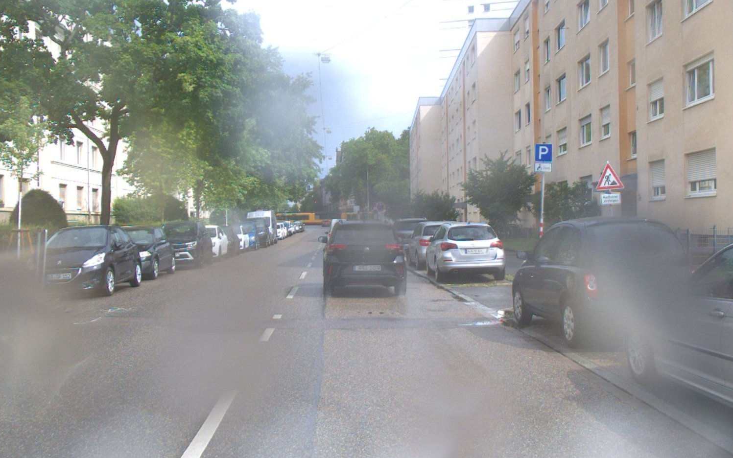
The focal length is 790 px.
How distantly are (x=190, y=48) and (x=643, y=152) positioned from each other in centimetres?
1735

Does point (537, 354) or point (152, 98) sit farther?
point (152, 98)

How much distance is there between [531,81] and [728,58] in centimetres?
2951

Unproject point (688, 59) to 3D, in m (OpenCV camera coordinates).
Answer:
(10.40, -5.20, 25.39)

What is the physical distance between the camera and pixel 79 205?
5576 centimetres

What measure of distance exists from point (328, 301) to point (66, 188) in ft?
140

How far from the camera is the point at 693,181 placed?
84.7ft

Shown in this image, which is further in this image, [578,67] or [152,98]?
[578,67]

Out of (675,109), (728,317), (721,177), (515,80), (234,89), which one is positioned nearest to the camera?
(728,317)

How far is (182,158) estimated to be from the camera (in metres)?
45.7

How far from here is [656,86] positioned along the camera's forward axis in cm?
2886

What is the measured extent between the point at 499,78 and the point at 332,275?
152ft

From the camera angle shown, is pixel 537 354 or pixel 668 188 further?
pixel 668 188

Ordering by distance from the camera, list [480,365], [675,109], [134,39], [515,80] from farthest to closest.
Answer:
[515,80] > [134,39] > [675,109] > [480,365]

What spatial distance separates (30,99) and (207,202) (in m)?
32.1

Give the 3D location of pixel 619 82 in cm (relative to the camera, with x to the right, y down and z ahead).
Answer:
(1056, -581, 3282)

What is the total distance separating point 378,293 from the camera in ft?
56.7

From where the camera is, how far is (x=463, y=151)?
7024cm

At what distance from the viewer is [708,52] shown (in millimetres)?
23837

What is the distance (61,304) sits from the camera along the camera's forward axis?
1532 centimetres

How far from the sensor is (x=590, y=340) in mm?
9353

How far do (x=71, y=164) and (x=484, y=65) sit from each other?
30.4m

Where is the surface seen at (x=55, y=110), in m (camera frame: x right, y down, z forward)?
(-12.77, -4.64, 32.46)
